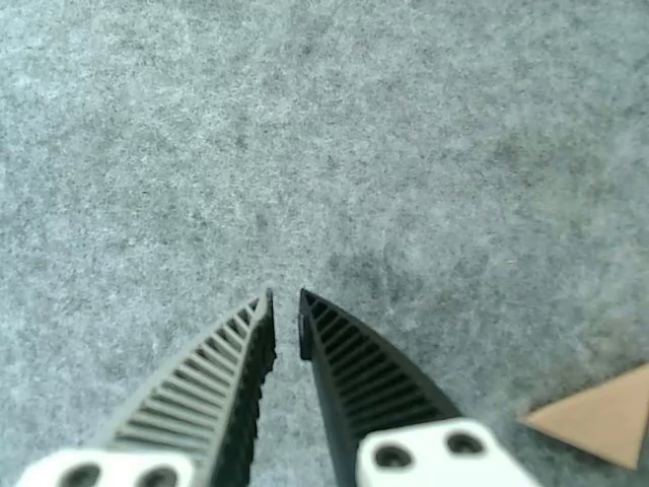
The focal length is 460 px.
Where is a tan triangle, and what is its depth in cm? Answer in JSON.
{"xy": [603, 416], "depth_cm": 13.9}
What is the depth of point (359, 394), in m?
0.092
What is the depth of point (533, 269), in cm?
15.3
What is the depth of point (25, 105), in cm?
17.8
